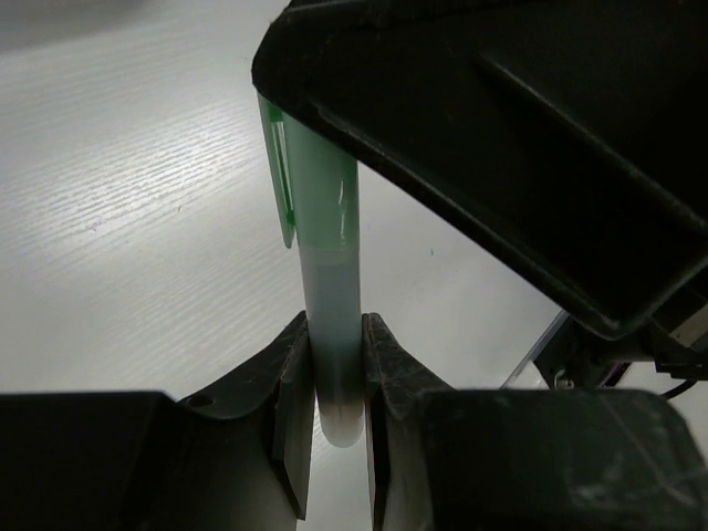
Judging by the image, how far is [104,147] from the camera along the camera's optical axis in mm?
263

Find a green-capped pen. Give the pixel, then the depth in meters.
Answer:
(326,242), 0.098 meters

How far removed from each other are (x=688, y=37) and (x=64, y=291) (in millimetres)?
280

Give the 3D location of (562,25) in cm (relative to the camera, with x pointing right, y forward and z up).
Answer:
(3.2, 6.8, 3.9)

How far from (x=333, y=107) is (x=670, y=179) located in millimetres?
56

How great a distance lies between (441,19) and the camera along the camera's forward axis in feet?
0.219

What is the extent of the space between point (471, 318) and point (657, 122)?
0.332m

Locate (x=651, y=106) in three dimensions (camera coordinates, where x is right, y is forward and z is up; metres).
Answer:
(0.048, 0.069, 0.027)

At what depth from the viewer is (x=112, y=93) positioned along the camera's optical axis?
0.271 m

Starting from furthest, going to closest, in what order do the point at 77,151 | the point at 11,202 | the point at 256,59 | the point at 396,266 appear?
the point at 396,266
the point at 77,151
the point at 11,202
the point at 256,59

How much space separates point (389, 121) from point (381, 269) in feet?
0.922

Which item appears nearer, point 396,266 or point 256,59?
point 256,59

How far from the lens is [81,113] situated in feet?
0.854

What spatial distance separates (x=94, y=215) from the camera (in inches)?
10.00

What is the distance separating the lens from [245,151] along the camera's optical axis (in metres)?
0.309

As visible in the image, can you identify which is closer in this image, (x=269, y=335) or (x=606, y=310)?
(x=606, y=310)

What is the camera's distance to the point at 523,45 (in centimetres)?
6.8

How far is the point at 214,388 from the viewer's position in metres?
0.079
